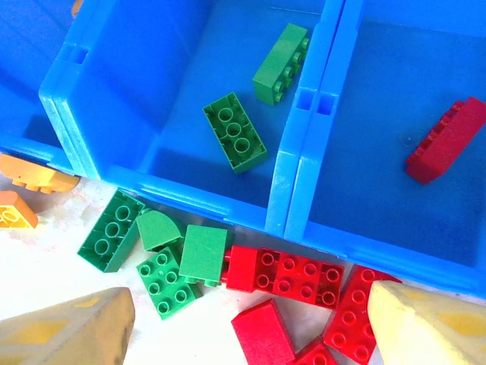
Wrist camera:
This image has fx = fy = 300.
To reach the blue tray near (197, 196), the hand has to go left.
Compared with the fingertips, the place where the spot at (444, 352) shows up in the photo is lower.
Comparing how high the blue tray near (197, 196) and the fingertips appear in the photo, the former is higher.
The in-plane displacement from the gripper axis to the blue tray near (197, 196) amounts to 0.036 m to the left and 0.024 m down.
